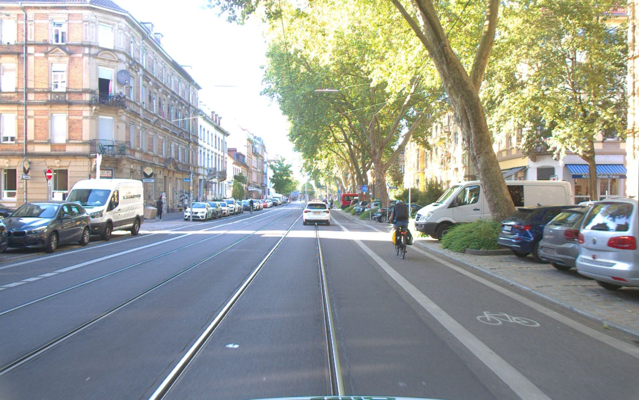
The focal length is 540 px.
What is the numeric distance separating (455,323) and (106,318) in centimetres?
461

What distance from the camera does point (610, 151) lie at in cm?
4114

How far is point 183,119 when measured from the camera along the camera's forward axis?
6199 cm

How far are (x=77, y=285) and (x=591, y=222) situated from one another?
31.0ft

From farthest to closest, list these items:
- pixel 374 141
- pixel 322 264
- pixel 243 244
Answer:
pixel 374 141, pixel 243 244, pixel 322 264

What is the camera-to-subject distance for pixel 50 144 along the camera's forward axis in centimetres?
3984

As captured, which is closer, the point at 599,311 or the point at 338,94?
the point at 599,311

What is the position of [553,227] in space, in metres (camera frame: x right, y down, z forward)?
(5.09, 0.65, 11.93)

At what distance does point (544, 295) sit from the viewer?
378 inches

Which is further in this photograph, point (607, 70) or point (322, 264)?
point (607, 70)

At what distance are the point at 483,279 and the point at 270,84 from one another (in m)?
32.0

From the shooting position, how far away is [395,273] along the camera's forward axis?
1209 cm

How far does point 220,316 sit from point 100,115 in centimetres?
3767

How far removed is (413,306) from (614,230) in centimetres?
356

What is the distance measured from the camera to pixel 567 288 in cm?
996

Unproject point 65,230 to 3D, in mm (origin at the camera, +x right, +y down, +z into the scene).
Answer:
(-8714, 1065, 18089)

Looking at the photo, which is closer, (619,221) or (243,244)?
(619,221)

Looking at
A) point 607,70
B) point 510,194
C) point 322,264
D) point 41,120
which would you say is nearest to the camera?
point 322,264

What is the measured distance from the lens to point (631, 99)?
28905 millimetres

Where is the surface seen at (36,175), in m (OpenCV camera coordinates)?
(-21.41, -1.49, 39.90)

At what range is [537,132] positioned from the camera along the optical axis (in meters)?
34.0

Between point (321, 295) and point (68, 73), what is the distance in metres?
37.9

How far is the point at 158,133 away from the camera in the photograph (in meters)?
51.9
